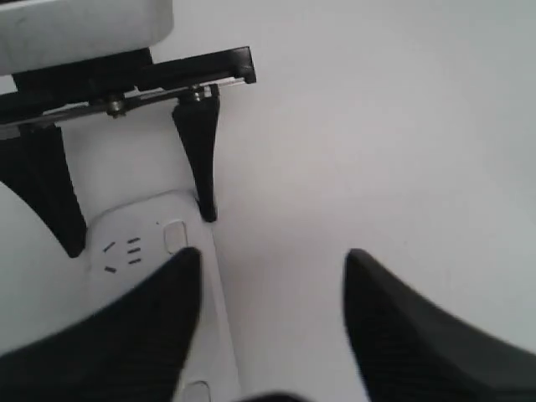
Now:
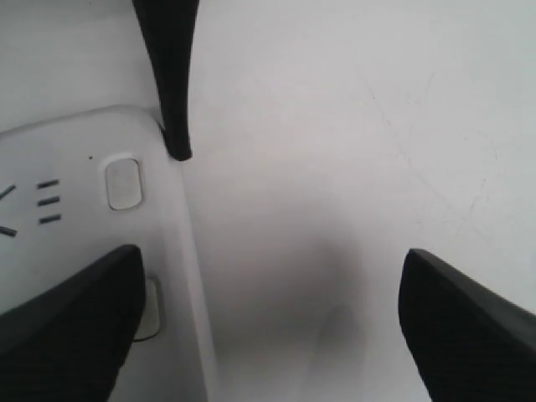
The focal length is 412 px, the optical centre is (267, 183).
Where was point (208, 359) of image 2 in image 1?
[228, 342]
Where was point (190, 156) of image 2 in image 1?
[216, 218]
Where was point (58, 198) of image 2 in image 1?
[139, 249]
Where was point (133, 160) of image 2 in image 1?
[181, 222]
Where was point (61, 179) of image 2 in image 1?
[141, 237]
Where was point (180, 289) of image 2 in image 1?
[210, 298]
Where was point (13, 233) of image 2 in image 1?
[114, 270]
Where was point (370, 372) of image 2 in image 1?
[334, 351]
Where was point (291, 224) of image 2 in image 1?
[281, 258]
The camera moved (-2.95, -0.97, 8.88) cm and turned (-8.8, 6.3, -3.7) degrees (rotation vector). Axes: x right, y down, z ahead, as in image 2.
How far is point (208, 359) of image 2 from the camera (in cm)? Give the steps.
Match in image 1: (228, 342)
Lens distortion: small
Without the rotation = (228, 342) rotated by (8.8, -6.3, 3.7) degrees = (176, 271)
Disparity in y = 271 - 359 = -88 px
Pixels from centre = 271 - 183 = 88 px
Depth = (focal length * move down - pixels from centre * move ahead) / disparity = (412 * (-0.97) - 88 * 8.88) / (-88) = (-399.64 - 781.44) / (-88) = -1181.08 / (-88) = 13.4 cm
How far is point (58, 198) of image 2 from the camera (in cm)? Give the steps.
Match in image 1: (139, 249)
Lens distortion: small
Without the rotation = (139, 249) rotated by (8.8, -6.3, 3.7) degrees = (87, 176)
Disparity in x = 87 - 58 = 29 px
Pixels from centre = 87 - 267 = -180 px
Depth = (focal length * move right - pixels from centre * move ahead) / disparity = (412 * (-2.95) - (-180) * 8.88) / 29 = (-1215.4 - (-1598.4)) / 29 = 383 / 29 = 13.2 cm
